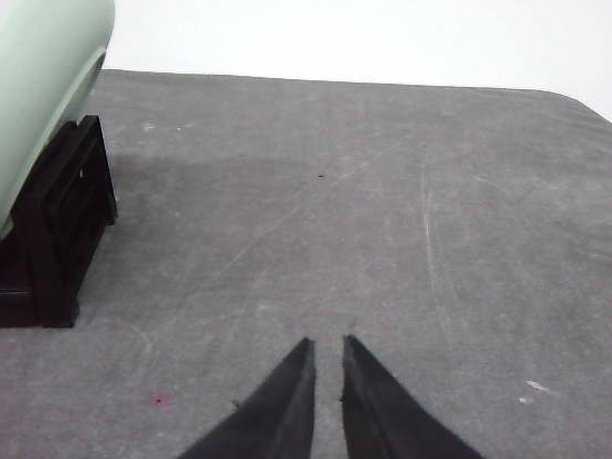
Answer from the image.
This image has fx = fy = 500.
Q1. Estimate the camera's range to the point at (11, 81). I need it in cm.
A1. 20.1 cm.

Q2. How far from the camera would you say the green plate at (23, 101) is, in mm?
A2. 207 mm.

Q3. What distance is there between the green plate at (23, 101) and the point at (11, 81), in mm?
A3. 9 mm.

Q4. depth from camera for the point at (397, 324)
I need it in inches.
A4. 11.7 in.

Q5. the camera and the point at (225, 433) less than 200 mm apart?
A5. Yes.

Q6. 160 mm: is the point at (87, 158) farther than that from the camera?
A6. Yes.

